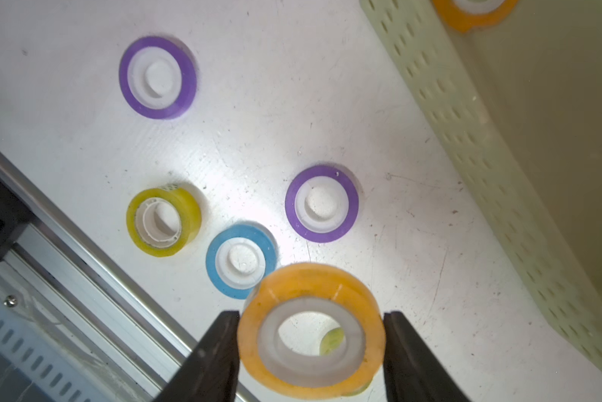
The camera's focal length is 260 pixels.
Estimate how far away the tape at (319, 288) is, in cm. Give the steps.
Physical span ≈ 5.0 cm
Opposite edges: (238, 331), (384, 331)
Span in pixels = 384 - 238 = 146 px
Distance from the camera = focal length · physical span / span in pixels = 260 · 5.0 / 146 = 8.9 cm
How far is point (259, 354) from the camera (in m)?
0.091
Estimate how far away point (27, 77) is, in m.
0.191
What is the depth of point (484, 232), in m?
0.194
